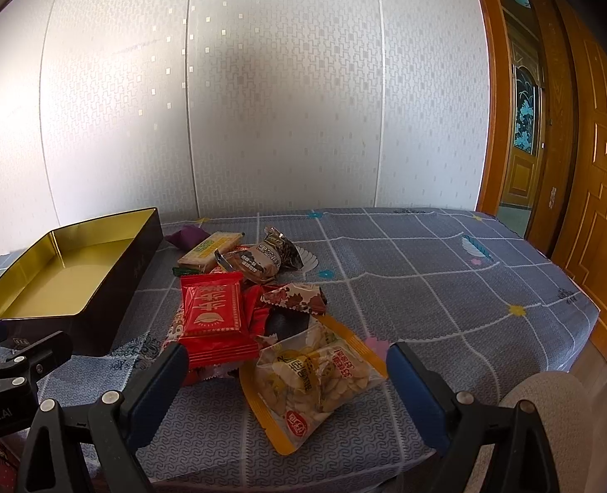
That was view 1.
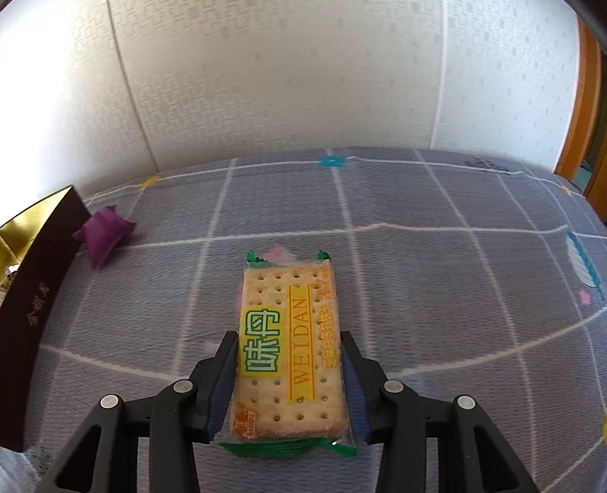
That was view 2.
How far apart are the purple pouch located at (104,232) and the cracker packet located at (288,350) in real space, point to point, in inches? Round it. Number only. 7
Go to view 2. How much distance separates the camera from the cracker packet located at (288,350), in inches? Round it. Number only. 4
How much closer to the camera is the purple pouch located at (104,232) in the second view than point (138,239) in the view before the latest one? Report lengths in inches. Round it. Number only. 5
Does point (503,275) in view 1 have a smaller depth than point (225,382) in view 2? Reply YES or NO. NO
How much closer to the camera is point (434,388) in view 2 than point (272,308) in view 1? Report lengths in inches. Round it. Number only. 4
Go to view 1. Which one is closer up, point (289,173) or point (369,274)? point (369,274)
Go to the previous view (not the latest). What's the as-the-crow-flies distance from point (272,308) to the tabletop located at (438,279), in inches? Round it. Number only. 8
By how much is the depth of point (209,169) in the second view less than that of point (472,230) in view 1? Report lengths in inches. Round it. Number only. 7
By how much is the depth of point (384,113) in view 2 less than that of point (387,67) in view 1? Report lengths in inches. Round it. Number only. 6
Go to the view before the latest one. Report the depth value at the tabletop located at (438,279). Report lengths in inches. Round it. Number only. 11
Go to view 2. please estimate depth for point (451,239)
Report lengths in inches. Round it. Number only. 7
